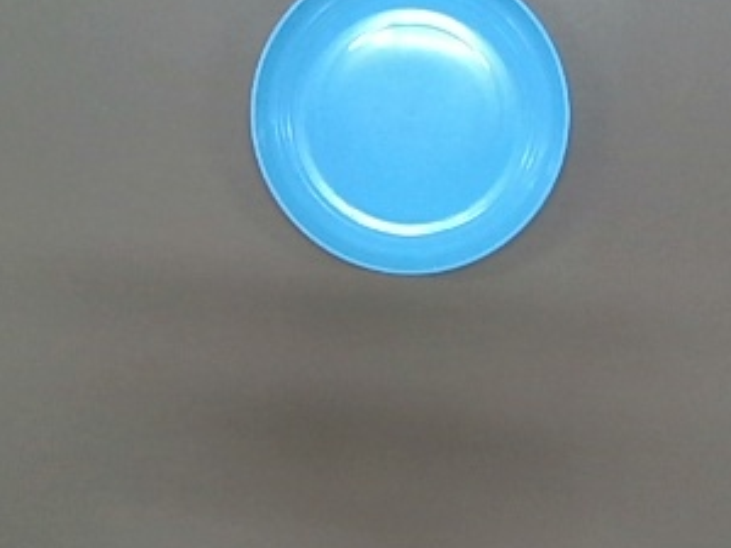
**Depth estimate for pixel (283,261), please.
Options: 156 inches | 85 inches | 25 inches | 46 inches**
25 inches

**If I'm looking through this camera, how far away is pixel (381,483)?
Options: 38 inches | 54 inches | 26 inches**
26 inches

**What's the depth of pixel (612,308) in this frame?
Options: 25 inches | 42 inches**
25 inches

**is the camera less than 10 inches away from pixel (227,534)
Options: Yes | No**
No

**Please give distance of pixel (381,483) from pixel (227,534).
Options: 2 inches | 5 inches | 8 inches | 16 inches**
5 inches

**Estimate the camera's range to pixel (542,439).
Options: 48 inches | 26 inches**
26 inches

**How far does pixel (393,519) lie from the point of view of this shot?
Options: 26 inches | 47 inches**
26 inches

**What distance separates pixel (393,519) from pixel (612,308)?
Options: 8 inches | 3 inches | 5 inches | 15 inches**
8 inches

